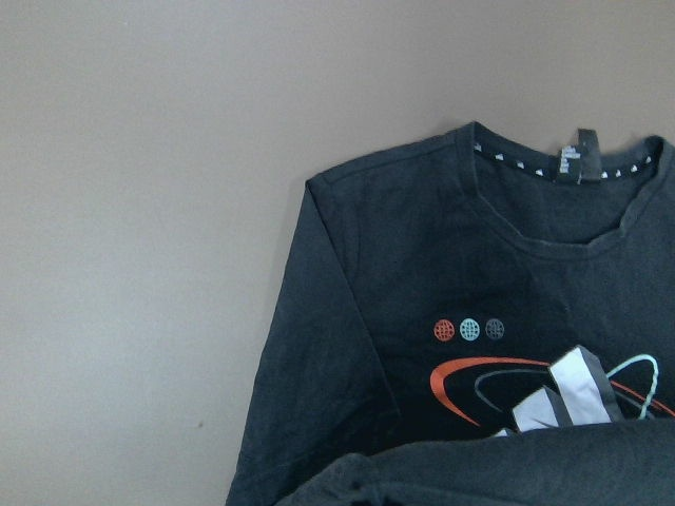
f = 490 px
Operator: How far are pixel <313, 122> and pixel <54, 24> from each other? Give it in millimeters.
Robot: 205
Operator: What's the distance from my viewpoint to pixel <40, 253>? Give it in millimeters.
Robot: 353
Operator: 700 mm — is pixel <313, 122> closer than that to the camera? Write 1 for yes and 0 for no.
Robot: 1
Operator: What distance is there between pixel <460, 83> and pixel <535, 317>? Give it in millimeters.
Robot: 204
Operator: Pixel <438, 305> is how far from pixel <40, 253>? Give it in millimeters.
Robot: 296
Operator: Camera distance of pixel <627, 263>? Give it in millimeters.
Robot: 411
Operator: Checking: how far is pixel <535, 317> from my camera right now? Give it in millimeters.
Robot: 388
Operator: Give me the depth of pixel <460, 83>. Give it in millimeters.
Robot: 417
